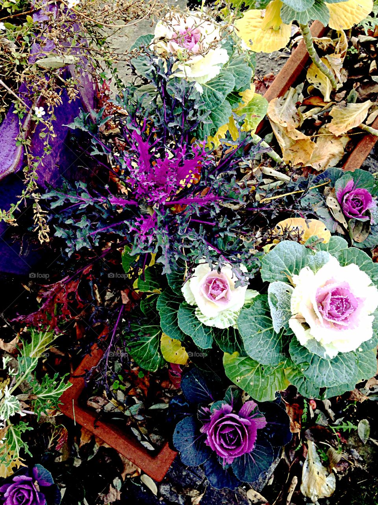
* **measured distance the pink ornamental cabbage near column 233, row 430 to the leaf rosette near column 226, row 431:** 15 millimetres
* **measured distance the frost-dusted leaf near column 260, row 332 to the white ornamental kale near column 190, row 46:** 555 millimetres
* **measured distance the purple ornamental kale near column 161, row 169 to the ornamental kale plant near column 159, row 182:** 29 millimetres
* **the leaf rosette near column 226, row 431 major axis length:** 243 millimetres
